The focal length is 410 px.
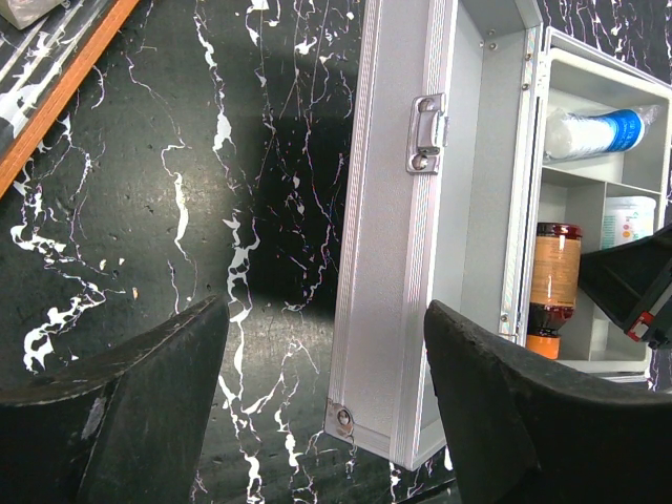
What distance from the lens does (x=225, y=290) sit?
314 millimetres

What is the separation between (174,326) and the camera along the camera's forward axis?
4.41 inches

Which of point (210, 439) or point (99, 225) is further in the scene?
point (210, 439)

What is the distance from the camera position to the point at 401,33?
6.34 inches

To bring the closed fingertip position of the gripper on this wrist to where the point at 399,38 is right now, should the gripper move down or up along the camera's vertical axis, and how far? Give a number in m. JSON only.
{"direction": "up", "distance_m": 0.104}

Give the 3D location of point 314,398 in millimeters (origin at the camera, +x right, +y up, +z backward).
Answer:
(-12, -121, -347)

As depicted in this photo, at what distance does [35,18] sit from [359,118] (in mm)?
222

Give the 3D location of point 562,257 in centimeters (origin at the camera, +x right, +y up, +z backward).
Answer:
(16.6, -0.2, -29.0)

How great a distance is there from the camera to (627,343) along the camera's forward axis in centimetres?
34.1

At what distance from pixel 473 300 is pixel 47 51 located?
0.309 metres

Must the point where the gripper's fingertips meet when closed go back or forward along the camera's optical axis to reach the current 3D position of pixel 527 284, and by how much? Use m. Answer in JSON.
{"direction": "forward", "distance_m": 0.084}

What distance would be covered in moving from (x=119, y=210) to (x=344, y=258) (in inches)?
7.51

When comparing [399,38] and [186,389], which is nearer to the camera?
[186,389]

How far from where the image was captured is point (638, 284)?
27.6cm

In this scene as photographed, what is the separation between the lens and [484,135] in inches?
10.08

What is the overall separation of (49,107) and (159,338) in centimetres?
21.4

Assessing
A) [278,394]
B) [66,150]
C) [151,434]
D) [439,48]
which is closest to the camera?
[151,434]

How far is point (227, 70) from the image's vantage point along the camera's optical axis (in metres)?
0.309

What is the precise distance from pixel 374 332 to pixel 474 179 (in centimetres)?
14.1

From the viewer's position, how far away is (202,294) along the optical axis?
0.307 metres

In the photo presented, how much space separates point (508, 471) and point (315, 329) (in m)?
0.272

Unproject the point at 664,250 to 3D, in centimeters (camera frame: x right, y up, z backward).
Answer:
(22.1, 0.3, -26.8)

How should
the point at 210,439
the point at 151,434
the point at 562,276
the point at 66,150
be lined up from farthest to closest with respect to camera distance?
1. the point at 210,439
2. the point at 562,276
3. the point at 66,150
4. the point at 151,434

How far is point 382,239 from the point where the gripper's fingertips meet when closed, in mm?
35

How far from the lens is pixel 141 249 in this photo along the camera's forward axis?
0.289 meters

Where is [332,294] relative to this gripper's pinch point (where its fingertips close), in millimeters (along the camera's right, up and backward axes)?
(5, -15, -202)

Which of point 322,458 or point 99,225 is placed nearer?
point 99,225
